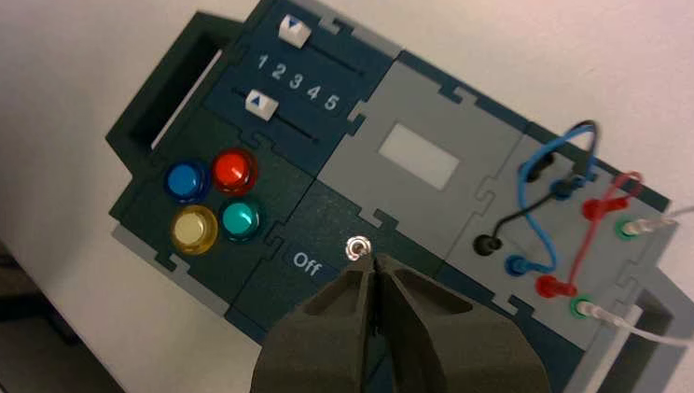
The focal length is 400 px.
Query: Judging from the image, how far is the bottom slider at <258, 105> from the spot at <354, 251>, in m? A rough figure will do.
Result: approximately 0.11 m
Query: Need depth of the bottom slider at <258, 105> from the camera. [m] A rough figure will do.
Result: approximately 0.26 m
Query: Give the depth of the spot at <384, 392> relative to the camera. [m] A rough figure will do.
Result: approximately 0.24 m
Query: I want to know how far the spot at <54, 197> is from the spot at <589, 353>. [m] A rough figure will do.
Result: approximately 0.45 m
Query: For my depth test, please say which of the spot at <604, 213> and the spot at <54, 197> is the farther object.
Result: the spot at <54, 197>
